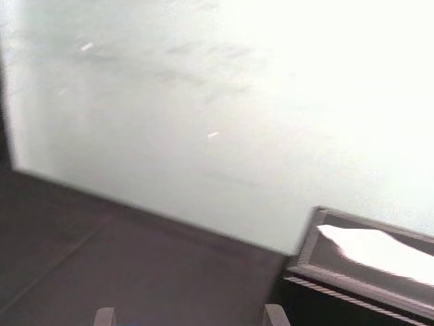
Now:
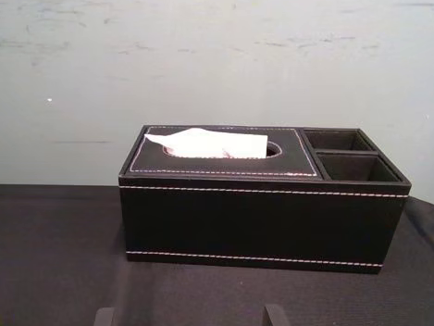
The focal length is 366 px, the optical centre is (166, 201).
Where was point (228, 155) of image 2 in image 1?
[412, 275]
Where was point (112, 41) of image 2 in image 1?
[292, 94]
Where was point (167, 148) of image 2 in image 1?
[341, 246]
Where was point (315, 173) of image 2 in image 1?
out of view
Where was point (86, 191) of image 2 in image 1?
[235, 245]
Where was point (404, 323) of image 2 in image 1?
out of view
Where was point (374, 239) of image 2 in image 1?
out of view
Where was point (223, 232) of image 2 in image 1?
out of view
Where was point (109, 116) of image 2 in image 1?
[267, 162]
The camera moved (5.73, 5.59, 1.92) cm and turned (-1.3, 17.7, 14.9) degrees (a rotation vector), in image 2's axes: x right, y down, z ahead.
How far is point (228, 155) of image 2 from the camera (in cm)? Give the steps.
Same point in image 1: (412, 275)
Lens distortion: small
Corrected for the turn = (412, 275) rotated by (1.3, -17.7, -14.9) degrees = (281, 214)
Parallax in y = 214 - 155 = 59 px
Pixels from centre = 214 - 201 = 13 px
Depth = (focal length * move down - pixels from centre * move ahead) / parallax = (366 * 5.59 - 13 * 1.92) / 59 = (2045.94 - 24.96) / 59 = 2020.98 / 59 = 34.3 cm
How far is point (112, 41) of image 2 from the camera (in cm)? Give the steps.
Same point in image 1: (292, 94)
Lens distortion: small
Corrected for the turn = (292, 94) rotated by (1.3, -17.7, -14.9) degrees = (145, 76)
Parallax in y = 76 - 41 = 35 px
Pixels from centre = 76 - 201 = -125 px
Depth = (focal length * move down - pixels from centre * move ahead) / parallax = (366 * 5.59 - (-125) * 1.92) / 35 = (2045.94 - (-240)) / 35 = 2285.94 / 35 = 65.3 cm
